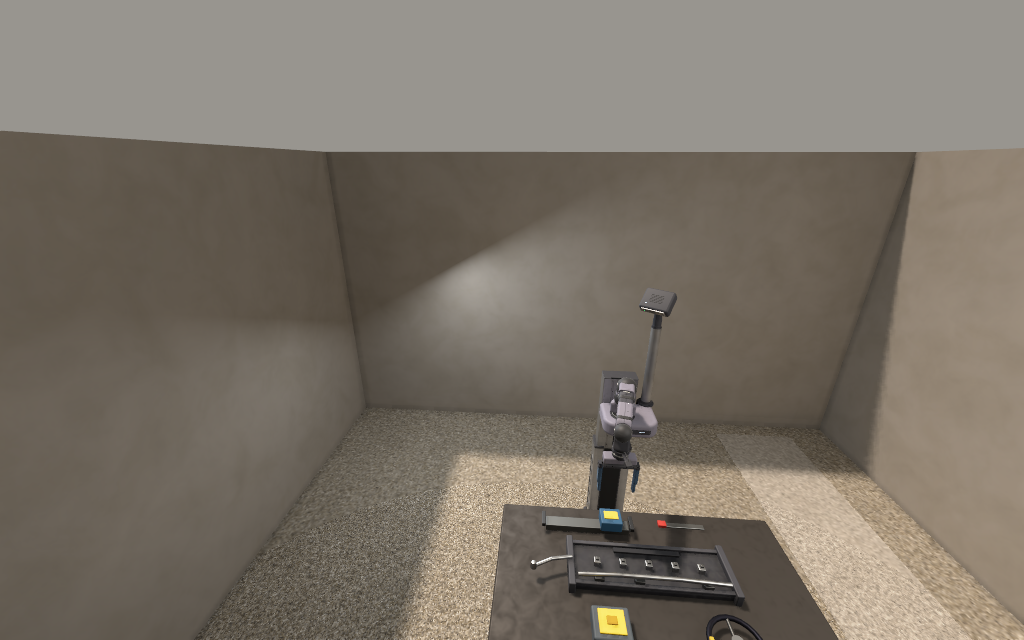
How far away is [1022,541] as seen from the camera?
212.3 centimetres

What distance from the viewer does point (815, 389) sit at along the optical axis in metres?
3.53

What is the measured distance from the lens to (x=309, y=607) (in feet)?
7.16

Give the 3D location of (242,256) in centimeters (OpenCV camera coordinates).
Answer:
(-157.5, -37.1, 228.1)

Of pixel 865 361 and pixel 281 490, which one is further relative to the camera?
pixel 865 361

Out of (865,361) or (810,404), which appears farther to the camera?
(810,404)

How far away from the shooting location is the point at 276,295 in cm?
258.6

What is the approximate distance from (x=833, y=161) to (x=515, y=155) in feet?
7.66

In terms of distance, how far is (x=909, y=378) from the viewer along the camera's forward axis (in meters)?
2.80

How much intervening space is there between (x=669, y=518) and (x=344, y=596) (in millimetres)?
1868

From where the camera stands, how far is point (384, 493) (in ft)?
9.65

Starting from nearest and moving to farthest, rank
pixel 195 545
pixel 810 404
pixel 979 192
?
pixel 195 545, pixel 979 192, pixel 810 404

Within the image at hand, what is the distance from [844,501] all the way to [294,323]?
13.831 feet

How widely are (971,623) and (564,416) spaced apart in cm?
271.5

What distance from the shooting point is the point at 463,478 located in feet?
10.12

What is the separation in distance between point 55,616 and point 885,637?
373.6cm

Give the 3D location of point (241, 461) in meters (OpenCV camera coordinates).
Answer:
(-1.610, 0.842, 2.323)

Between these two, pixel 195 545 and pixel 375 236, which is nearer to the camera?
pixel 195 545

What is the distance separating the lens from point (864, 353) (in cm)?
319.1

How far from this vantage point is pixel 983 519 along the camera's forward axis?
231.0 cm

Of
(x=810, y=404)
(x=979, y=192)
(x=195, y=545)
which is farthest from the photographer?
(x=810, y=404)

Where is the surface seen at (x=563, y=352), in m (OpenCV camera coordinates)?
(0.474, 0.299, 3.592)

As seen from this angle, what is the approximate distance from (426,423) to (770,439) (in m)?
3.17
